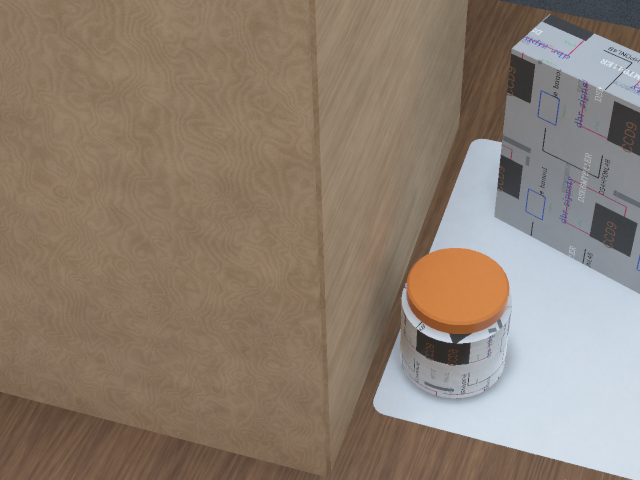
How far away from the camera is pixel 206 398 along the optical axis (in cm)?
100.8

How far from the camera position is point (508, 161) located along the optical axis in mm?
1162

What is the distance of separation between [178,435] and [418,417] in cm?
19.5

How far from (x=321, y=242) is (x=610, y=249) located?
1.288 ft

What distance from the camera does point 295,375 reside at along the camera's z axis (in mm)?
949

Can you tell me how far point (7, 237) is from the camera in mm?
938

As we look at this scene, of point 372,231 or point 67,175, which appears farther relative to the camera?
point 372,231

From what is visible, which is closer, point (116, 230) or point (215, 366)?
point (116, 230)

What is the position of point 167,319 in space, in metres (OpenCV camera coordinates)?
(-0.110, 0.057, 0.949)

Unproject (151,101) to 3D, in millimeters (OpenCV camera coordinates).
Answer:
(-101, -83, 791)

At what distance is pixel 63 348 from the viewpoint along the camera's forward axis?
1021 millimetres

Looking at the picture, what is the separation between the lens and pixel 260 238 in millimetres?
851

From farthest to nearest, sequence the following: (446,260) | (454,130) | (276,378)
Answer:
(454,130)
(446,260)
(276,378)

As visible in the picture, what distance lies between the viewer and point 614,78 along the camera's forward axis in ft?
3.433

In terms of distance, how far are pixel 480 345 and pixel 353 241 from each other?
163 mm

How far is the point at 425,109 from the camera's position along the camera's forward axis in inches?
43.43

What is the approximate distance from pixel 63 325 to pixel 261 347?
16.5 cm
